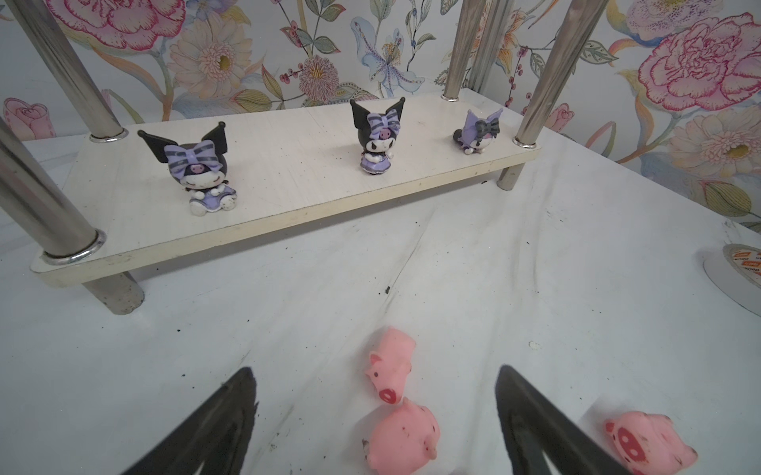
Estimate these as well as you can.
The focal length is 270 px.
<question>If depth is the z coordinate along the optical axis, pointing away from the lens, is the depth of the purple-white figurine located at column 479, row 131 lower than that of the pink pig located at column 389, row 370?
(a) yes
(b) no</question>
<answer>b</answer>
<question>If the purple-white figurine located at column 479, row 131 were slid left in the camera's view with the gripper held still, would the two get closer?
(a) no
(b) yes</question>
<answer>b</answer>
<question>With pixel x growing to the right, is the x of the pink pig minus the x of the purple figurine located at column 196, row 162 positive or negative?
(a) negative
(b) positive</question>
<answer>b</answer>
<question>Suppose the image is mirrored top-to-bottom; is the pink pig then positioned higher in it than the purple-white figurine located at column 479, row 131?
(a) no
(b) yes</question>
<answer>b</answer>
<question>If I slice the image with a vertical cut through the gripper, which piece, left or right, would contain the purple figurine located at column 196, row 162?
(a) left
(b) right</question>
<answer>a</answer>
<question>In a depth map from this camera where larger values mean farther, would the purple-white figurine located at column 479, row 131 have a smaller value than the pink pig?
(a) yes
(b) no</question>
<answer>b</answer>
